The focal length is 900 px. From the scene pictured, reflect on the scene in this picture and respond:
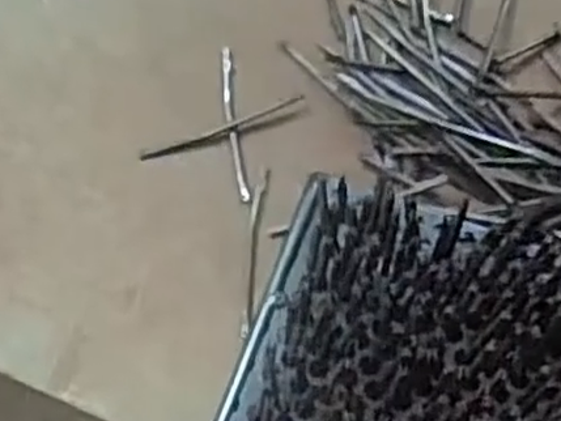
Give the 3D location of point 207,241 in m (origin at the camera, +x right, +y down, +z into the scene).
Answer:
(-0.038, 0.016, 0.468)

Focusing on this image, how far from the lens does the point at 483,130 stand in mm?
484

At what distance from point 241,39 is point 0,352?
0.220 meters

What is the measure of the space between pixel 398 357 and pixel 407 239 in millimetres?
52

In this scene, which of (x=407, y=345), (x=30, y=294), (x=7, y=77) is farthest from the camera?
(x=7, y=77)

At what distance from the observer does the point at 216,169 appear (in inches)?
19.02

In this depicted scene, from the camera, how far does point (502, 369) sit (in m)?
0.366

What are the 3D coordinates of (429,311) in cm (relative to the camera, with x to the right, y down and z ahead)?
(6.2, 4.2, 37.4)

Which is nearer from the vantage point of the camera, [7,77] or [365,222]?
[365,222]

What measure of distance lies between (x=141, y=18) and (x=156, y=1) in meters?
0.014

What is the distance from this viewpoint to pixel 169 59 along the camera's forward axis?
51.1 cm

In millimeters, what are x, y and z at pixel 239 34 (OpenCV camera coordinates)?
(-24, -102, 520)

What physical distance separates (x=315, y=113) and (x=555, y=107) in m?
0.133

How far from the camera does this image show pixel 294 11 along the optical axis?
52.8 centimetres

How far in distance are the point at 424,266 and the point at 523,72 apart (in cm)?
18.5

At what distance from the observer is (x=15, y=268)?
1.498ft

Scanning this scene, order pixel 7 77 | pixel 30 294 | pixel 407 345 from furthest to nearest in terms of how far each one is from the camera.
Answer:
pixel 7 77 > pixel 30 294 > pixel 407 345

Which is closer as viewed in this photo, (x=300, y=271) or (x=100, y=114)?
(x=300, y=271)

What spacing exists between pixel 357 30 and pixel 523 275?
0.201 meters

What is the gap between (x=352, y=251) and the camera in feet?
1.243

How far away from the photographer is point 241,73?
510 millimetres

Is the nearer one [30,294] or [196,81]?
[30,294]

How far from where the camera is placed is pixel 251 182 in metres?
0.480
